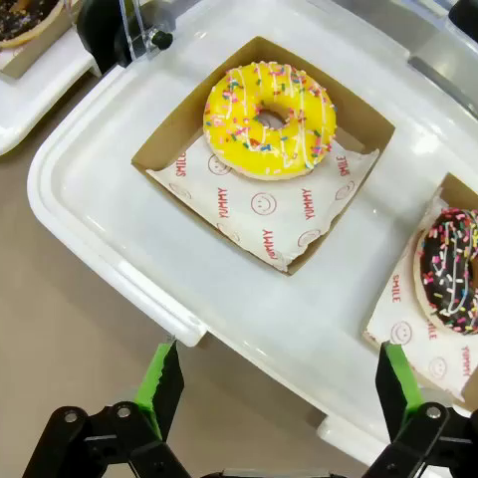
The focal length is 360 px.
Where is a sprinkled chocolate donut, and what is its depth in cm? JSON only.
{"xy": [464, 259], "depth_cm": 22.2}
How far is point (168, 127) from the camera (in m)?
0.234
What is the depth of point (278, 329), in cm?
23.7
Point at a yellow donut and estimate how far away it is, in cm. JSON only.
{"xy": [261, 151], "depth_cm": 22.8}
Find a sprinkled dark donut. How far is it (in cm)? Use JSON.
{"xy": [9, 19], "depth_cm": 23.6}
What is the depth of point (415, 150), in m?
0.274
